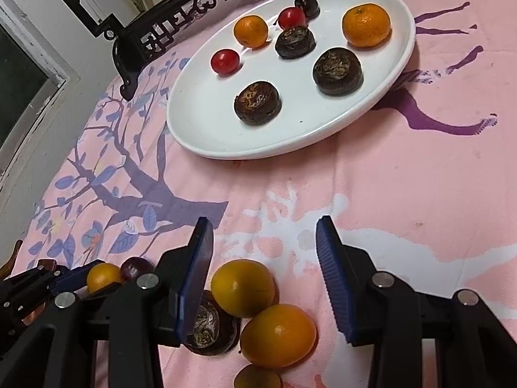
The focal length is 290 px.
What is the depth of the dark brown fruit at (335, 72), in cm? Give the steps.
Real size ≈ 3.9 cm
Endpoints: (314, 81), (360, 63)
Size in the image = sqrt((360 - 314)^2 + (81 - 63)^2) = 49 px
Distance = focal length * real size / size in the image = 290 * 3.9 / 49 = 23.1 cm
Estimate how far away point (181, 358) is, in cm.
15.9
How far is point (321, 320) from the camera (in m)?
0.14
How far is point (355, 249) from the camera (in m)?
0.10
